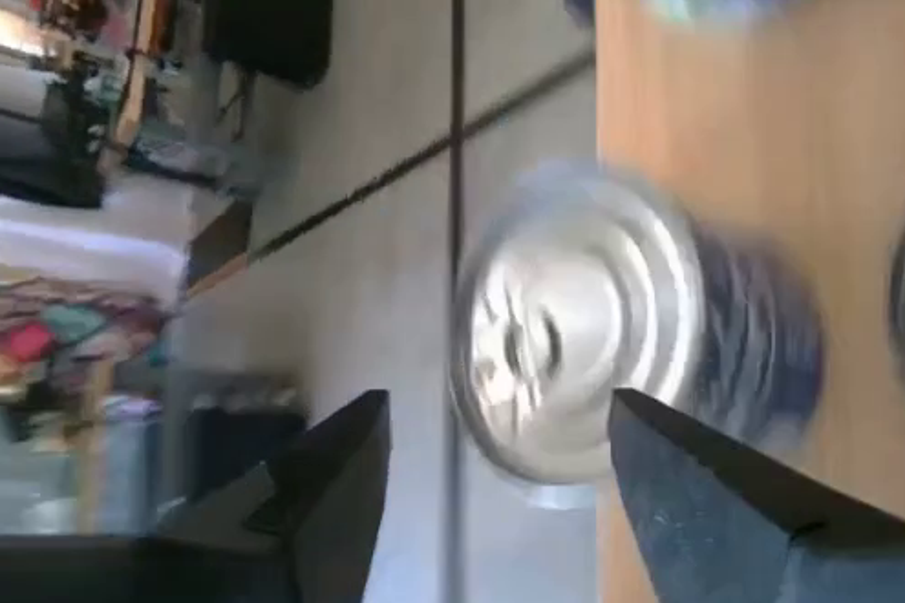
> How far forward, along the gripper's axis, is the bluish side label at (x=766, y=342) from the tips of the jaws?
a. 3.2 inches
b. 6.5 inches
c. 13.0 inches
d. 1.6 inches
d
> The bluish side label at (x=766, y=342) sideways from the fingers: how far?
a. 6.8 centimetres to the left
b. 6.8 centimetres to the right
b
